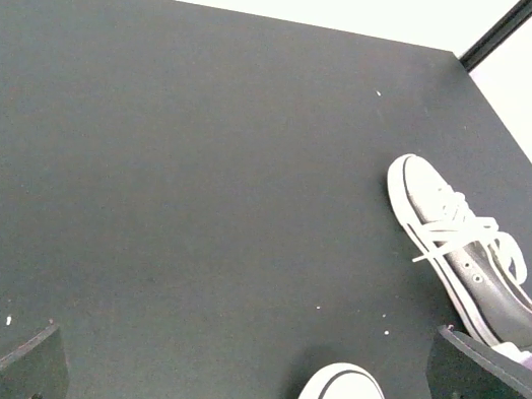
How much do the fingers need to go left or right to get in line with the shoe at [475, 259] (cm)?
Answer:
right 24.7 centimeters
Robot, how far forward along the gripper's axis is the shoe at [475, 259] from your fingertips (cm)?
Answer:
roughly 30.1 centimeters
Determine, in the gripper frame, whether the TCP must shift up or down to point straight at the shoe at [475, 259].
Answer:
down
